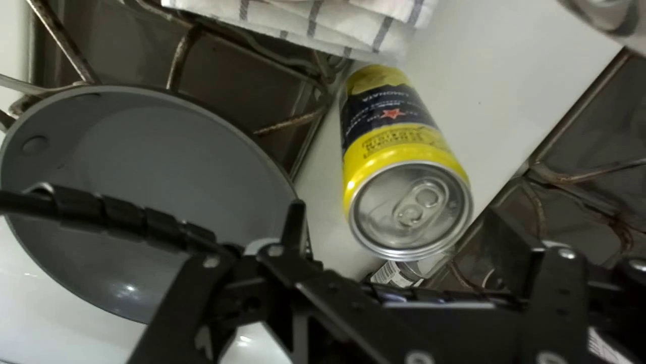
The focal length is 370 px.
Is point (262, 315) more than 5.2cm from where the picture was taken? yes
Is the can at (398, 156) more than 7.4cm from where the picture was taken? yes
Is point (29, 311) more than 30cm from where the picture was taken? yes
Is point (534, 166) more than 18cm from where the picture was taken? yes
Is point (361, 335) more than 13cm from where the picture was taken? no
